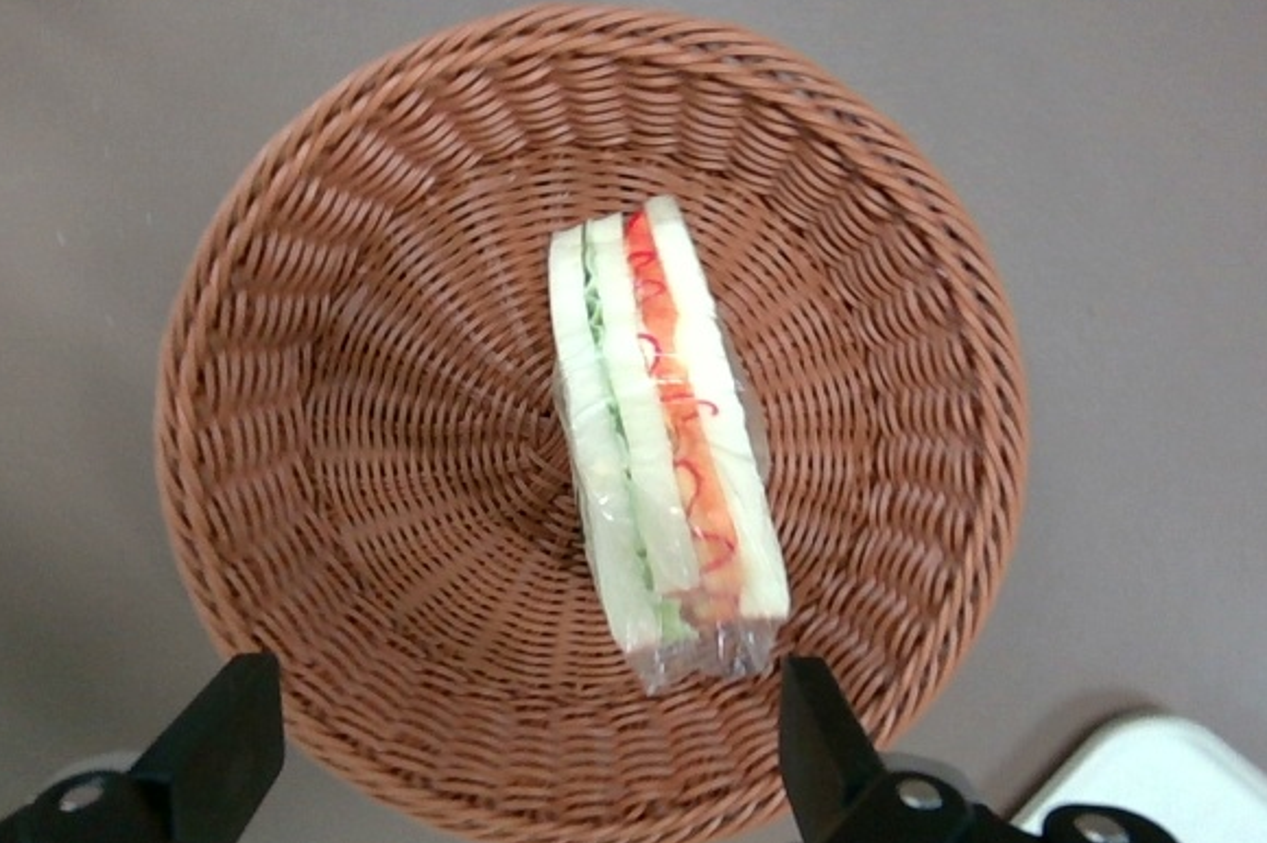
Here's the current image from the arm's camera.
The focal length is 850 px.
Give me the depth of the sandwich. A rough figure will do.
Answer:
0.23 meters
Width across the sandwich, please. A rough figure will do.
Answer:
0.05 meters
